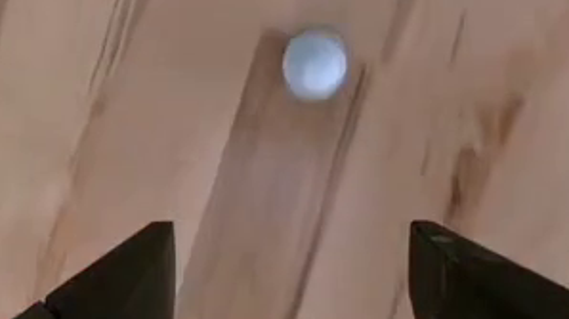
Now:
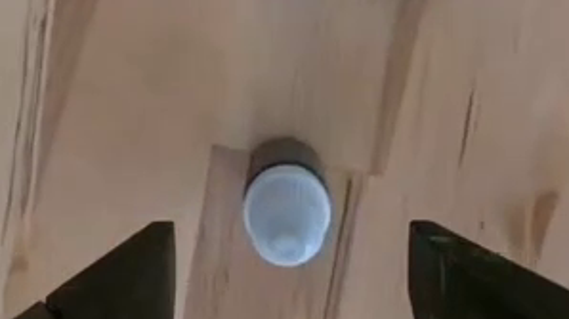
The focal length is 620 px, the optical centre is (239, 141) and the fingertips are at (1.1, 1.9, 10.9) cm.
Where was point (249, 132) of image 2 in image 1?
[293, 21]
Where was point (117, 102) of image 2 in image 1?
out of view
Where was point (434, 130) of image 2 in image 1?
[433, 36]
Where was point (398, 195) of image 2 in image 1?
[400, 84]
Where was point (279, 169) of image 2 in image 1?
[313, 33]
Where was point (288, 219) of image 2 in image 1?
[315, 66]
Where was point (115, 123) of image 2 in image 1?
[192, 3]
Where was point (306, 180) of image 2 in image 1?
[332, 38]
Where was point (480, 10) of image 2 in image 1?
out of view
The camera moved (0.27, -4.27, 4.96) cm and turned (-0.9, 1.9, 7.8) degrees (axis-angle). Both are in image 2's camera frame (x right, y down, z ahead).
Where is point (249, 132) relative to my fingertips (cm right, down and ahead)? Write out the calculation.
In image 1: (293, 21)
Lens distortion: small
Without the rotation = (293, 21) rotated by (0.9, -1.9, -7.8) degrees = (255, 6)
Shift in y = 6 - 132 = -126 px
Pixels from centre = 6 - 141 = -135 px
Depth = (focal length * move down - pixels from centre * move ahead) / shift = (620 * (-4.27) - (-135) * 4.96) / (-126) = (-2647.4 - (-669.6)) / (-126) = -1977.8 / (-126) = 15.7 cm
Right of the camera = (x - centre x) * depth / focal length = (249 - 239) * 15.7 / 620 = 0.3 cm
Down from the camera = (y - centre y) * depth / focal length = (132 - 141) * 15.7 / 620 = -0.2 cm
From the fingertips = (right, down, depth) - fingertips = (0.3, -0.2, 15.7) - (1.1, 1.9, 10.9) = (-0.8, -2.1, 4.8) cm
Would closing now pinch that exact spot? no
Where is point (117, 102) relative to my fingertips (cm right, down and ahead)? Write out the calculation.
In image 1: out of view, so can't triangulate
Depth: about 15.8 cm
Right of the camera = (x - centre x) * depth / focal length = (117 - 239) * 15.8 / 620 = -3.1 cm
Down from the camera = (y - centre y) * depth / focal length = (102 - 141) * 15.8 / 620 = -1.0 cm
From the fingertips = (right, down, depth) - fingertips = (-3.1, -1.0, 15.8) - (1.1, 1.9, 10.9) = (-4.2, -2.9, 4.9) cm
Would closing now pinch that exact spot? no
